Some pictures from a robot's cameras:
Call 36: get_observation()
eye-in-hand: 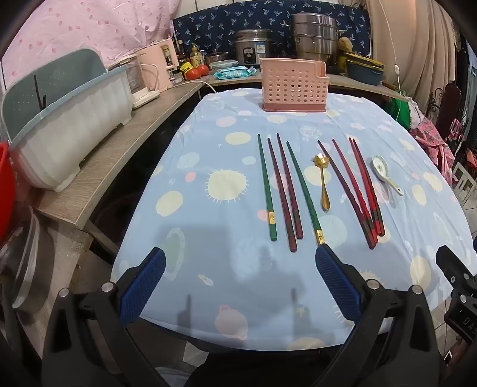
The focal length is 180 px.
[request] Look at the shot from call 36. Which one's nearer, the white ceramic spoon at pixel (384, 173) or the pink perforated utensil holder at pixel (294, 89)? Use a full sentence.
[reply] Looking at the white ceramic spoon at pixel (384, 173) and the pink perforated utensil holder at pixel (294, 89), what sits nearer the lens is the white ceramic spoon.
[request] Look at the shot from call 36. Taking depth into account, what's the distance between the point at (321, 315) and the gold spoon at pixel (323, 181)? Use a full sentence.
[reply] The straight-line distance between the point at (321, 315) and the gold spoon at pixel (323, 181) is 19.4 centimetres.
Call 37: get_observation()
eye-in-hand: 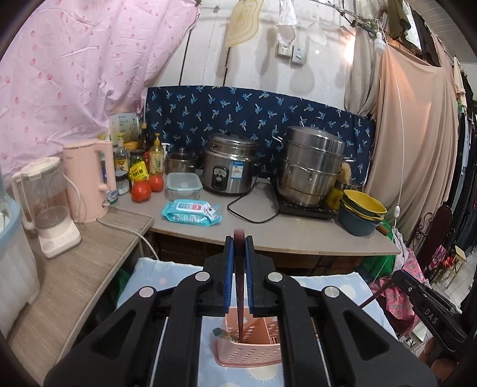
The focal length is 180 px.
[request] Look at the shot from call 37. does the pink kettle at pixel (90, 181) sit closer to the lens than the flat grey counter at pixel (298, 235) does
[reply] Yes.
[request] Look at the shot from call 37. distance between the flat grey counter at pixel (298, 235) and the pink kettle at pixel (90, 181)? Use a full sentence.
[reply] The pink kettle at pixel (90, 181) lies at a distance from the flat grey counter at pixel (298, 235) of about 71.6 centimetres.
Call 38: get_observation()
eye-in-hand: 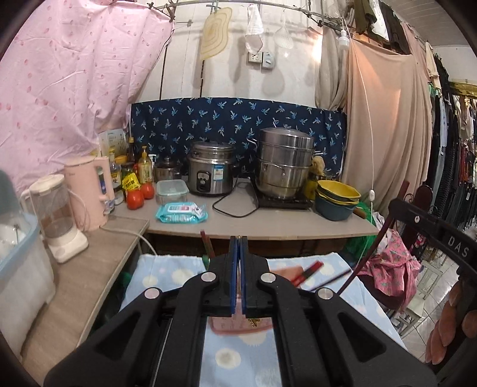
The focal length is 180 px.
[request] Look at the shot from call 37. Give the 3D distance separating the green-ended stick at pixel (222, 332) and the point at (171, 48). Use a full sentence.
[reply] distance from the green-ended stick at pixel (222, 332) to the point at (171, 48) is roughly 128.8 centimetres
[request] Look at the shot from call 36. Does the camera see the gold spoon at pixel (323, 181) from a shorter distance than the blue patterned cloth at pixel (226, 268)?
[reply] No.
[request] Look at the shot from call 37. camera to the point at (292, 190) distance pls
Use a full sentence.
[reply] Seen from the camera, the point at (292, 190) lies at a depth of 74.9 centimetres.
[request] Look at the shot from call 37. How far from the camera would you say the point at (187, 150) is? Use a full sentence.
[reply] Judging by eye, the point at (187, 150) is 106.9 centimetres from the camera.
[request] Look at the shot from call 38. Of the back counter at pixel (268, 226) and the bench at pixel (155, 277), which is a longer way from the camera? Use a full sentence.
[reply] Measured from the camera, the farther of the back counter at pixel (268, 226) and the bench at pixel (155, 277) is the back counter.
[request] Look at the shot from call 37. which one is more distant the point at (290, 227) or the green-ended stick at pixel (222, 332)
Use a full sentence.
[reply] For the point at (290, 227) versus the green-ended stick at pixel (222, 332), the deeper object is the point at (290, 227).
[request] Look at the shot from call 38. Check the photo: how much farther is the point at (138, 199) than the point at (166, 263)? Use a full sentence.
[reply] Subtracting the depth of the point at (166, 263) from that of the point at (138, 199) gives 23.9 centimetres.
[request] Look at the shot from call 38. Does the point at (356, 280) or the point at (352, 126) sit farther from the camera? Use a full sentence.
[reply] Between the point at (356, 280) and the point at (352, 126), the one lying at greater depth is the point at (352, 126).
